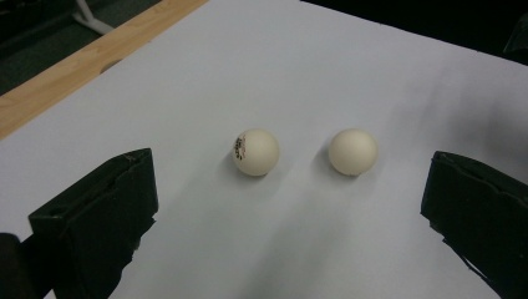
Input: Would it be false to say the wooden strip is to the left of the white ball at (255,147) from the camera's view?
Output: no
Input: A tool is carried from the white ball straight over to the wooden strip. Does it head left or right in the picture?
Output: left
Input: With pixel rows counted downward from the top edge, which has the smaller row number, the wooden strip or the white ball?
Output: the wooden strip
